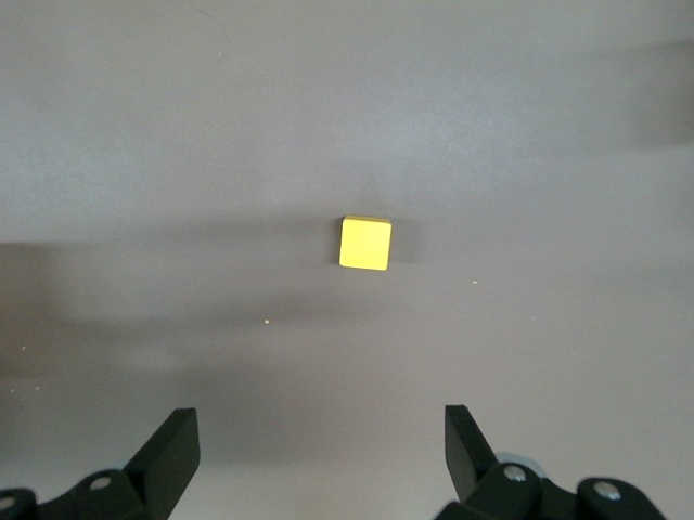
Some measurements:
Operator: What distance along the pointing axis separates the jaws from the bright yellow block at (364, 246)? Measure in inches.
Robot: 10.9 in.
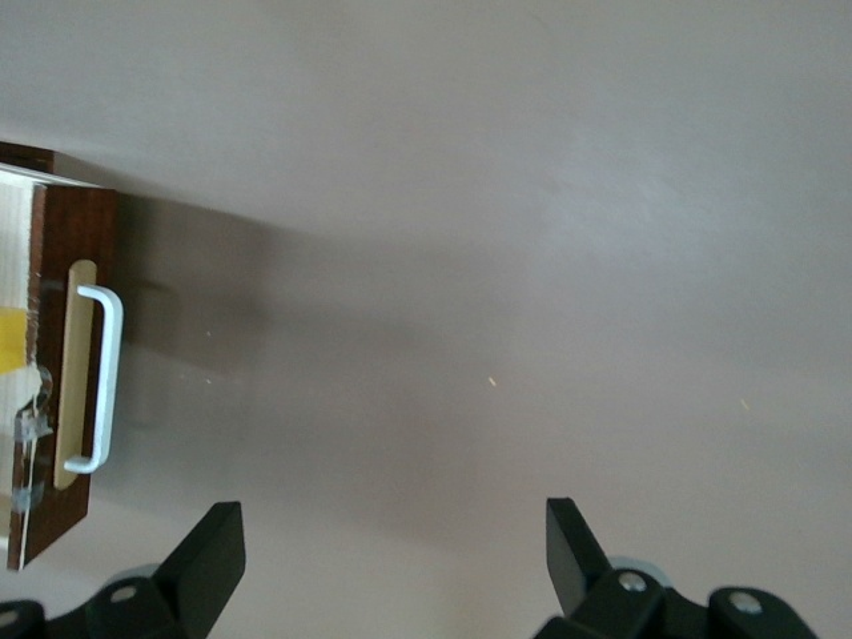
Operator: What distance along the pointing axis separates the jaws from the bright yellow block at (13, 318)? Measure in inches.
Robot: 10.9 in.
